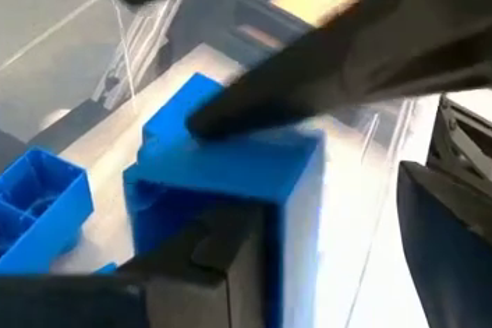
Measured sideways from the fingers, the position of the small blue studded brick near (219, 162) is 2.5 centimetres to the left.
To be aimed dead at the small blue studded brick near (219, 162), I should move in my camera view up.
